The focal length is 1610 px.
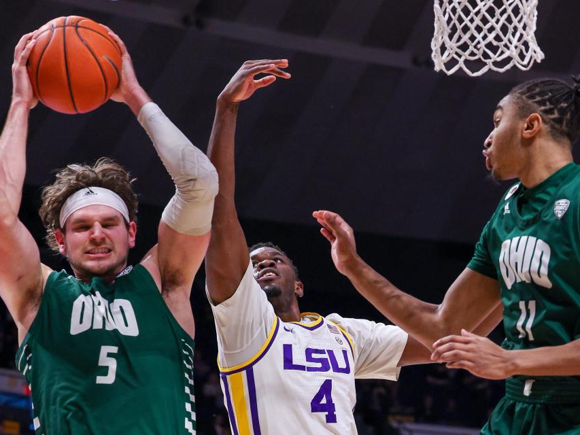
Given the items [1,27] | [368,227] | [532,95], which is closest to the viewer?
[532,95]

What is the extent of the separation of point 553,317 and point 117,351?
159cm

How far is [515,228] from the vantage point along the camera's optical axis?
5824 millimetres

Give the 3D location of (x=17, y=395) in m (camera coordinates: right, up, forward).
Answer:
(-3.55, -2.32, 20.96)

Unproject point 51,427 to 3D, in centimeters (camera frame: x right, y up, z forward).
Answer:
(-83, -73, 562)

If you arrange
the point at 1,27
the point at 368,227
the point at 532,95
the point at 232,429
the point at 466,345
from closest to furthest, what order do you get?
the point at 466,345, the point at 532,95, the point at 232,429, the point at 1,27, the point at 368,227

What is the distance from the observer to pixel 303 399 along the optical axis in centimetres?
754

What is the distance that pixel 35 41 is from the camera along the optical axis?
6.28 meters

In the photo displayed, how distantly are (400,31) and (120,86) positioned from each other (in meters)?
14.8

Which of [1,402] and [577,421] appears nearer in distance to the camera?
[577,421]

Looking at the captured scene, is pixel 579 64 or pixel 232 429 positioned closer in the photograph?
pixel 232 429

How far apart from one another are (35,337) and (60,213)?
2.56 ft

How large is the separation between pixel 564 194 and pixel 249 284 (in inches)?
88.8

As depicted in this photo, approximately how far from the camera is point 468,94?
71.8ft

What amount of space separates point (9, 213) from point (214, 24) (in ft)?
48.3

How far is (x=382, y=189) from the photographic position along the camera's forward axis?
2260 cm

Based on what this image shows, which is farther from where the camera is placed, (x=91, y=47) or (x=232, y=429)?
(x=232, y=429)

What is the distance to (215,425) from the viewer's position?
20.6 meters

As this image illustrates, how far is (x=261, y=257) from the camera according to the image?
8626 mm

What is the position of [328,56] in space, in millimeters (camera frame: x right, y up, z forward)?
(508, 2109, 21062)

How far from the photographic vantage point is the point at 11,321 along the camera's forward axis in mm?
23987

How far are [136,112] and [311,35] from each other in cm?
1442

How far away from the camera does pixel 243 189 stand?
2217 cm
